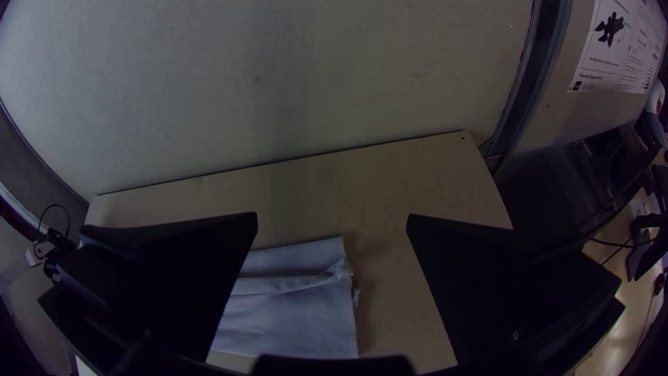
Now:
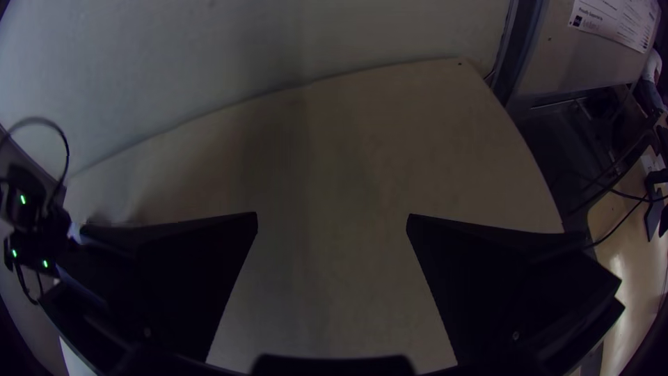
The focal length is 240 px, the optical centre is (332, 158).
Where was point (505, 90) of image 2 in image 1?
[502, 151]
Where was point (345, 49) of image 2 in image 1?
[368, 126]
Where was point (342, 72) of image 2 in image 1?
[363, 143]
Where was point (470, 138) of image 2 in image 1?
[462, 210]
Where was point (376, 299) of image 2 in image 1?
[381, 327]
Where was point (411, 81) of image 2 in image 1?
[420, 157]
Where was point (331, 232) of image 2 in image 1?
[352, 280]
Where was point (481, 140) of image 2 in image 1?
[470, 212]
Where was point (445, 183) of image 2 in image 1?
hidden
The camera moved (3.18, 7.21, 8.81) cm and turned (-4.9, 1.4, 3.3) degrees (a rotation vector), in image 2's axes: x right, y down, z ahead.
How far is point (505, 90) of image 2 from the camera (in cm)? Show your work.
In image 1: (502, 151)
Lens distortion: too large to triangulate
Estimated depth: about 45.8 cm
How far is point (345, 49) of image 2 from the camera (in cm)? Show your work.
In image 1: (368, 126)
Lens distortion: too large to triangulate
Estimated depth: about 35.4 cm
